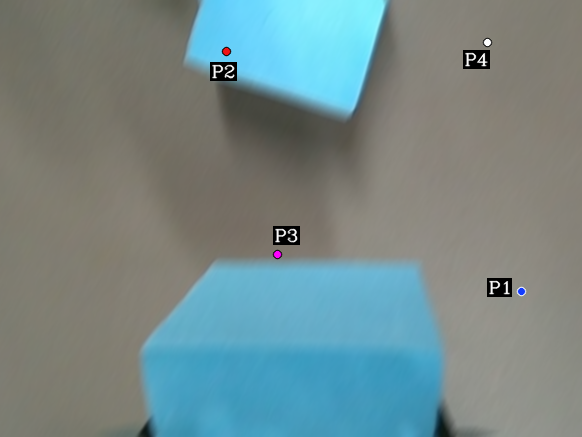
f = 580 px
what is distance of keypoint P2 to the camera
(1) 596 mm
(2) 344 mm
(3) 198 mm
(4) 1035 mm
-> 3
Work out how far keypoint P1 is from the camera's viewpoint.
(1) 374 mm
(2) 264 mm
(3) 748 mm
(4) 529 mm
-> 2
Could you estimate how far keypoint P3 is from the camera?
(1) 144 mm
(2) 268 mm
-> 2
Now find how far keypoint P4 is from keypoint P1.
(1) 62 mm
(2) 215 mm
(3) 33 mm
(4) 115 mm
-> 4
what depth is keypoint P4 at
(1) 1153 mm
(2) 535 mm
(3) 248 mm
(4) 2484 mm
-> 3
